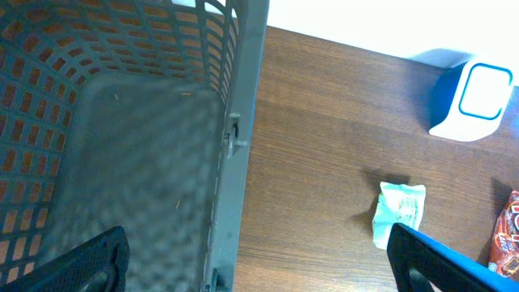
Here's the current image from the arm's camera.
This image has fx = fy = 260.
Q1. the basket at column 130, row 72 less than 9 in from the end effector fingertips
A1. no

